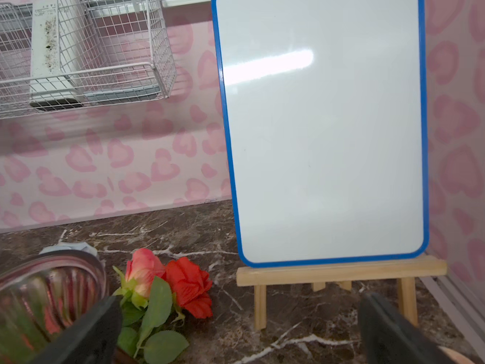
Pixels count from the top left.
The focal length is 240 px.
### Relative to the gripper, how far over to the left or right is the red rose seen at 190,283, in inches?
left by 2.5

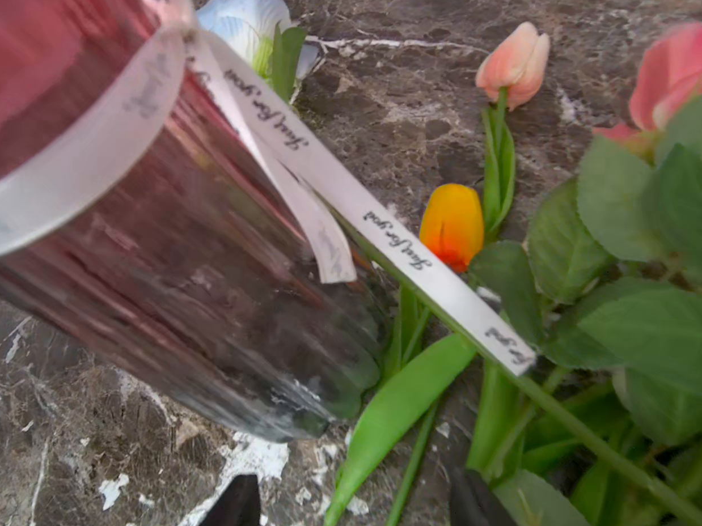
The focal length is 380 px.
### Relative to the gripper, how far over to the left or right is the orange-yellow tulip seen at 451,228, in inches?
right by 2.0

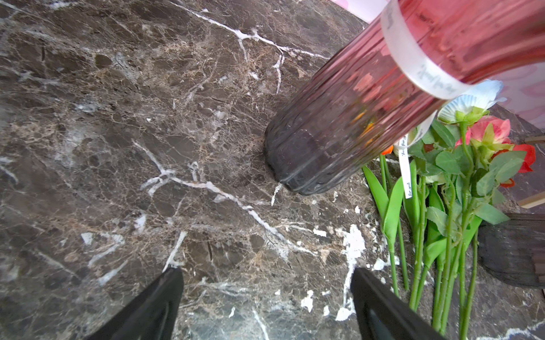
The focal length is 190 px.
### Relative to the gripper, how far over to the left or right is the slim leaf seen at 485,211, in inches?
right by 13.4

